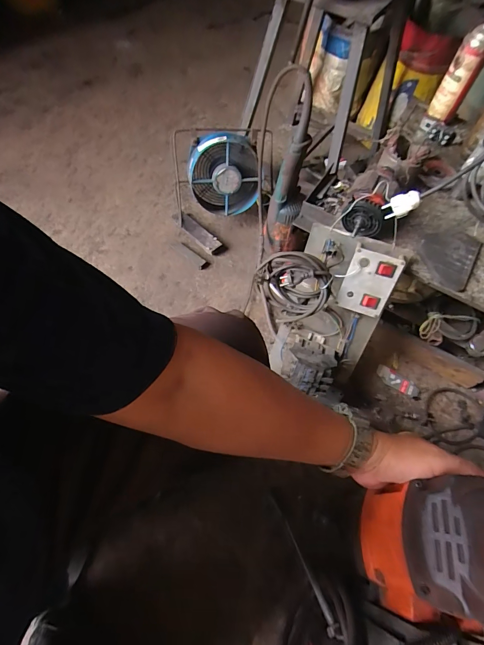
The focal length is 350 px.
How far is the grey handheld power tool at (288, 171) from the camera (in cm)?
83.1
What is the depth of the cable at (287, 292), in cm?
70.5
